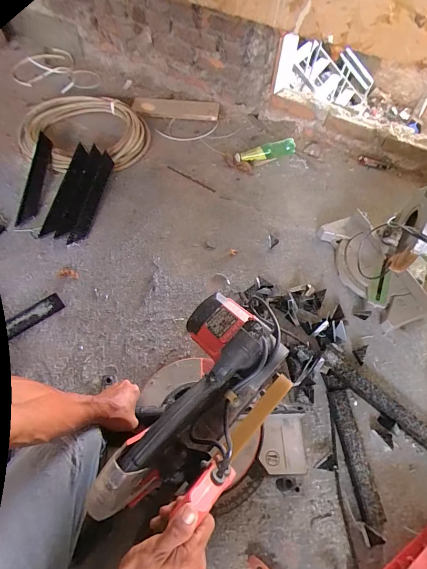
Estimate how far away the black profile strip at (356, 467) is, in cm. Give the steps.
Edge pixels: (335, 390), (381, 544)
Real span: about 35.4 cm
Span in pixels = sqrt((381 - 335)^2 + (544 - 390)^2) = 161 px
Focal length: about 330 px
Depth = focal length * real span / span in pixels = 330 * 35.4 / 161 = 72.6 cm
